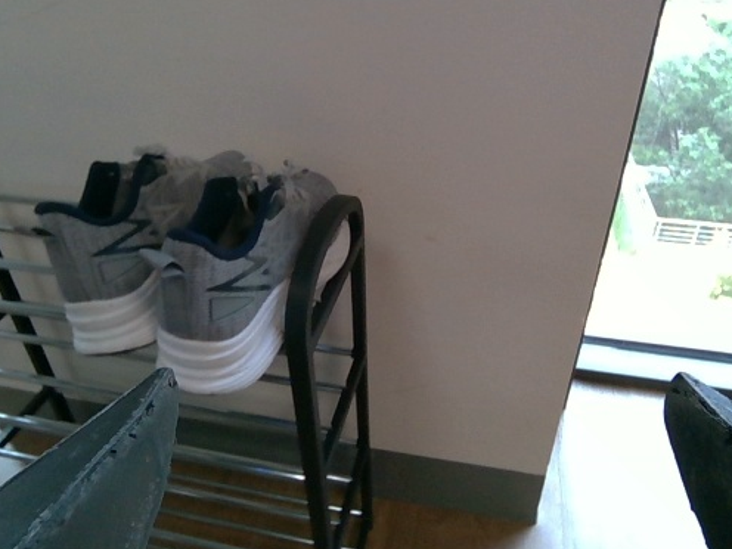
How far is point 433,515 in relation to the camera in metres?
0.84

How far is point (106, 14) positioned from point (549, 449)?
63.3 cm

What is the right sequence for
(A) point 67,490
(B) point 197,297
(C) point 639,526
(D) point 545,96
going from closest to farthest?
(A) point 67,490, (B) point 197,297, (D) point 545,96, (C) point 639,526

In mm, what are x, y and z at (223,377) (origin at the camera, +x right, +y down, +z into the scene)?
(-91, 65, 378)

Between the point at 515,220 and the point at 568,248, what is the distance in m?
0.06

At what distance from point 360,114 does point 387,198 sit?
79 millimetres

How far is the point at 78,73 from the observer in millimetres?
520

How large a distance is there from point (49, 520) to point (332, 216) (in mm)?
363

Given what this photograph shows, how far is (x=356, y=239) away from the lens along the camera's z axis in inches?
19.47

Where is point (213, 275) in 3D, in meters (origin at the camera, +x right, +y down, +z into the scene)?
(-0.090, 0.000, 0.349)

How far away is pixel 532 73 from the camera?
44.2 cm

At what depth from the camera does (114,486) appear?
8.0 cm

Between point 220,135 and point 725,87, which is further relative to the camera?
point 725,87

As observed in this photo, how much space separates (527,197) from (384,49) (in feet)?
0.56

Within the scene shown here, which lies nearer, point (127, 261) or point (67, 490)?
point (67, 490)

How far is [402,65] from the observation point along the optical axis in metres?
0.46

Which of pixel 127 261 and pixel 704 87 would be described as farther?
pixel 704 87

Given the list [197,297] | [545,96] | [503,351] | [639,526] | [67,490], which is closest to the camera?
[67,490]

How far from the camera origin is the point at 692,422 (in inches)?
3.60

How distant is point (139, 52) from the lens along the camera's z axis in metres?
0.50

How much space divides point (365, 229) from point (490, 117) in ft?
0.50

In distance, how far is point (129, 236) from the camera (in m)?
0.40

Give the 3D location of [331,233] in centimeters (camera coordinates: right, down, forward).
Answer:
(-2.4, -2.8, 40.7)
